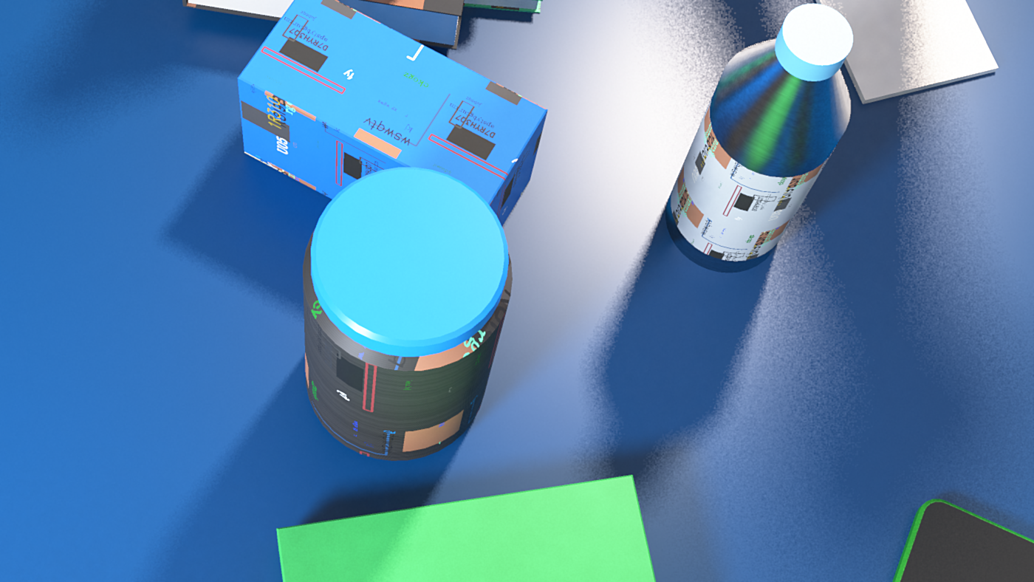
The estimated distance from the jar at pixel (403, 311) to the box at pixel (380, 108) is 15.0 cm.
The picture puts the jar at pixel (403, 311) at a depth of 65.0 cm.
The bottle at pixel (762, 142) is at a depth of 72.0 cm.
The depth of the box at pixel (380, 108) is 76.7 cm.
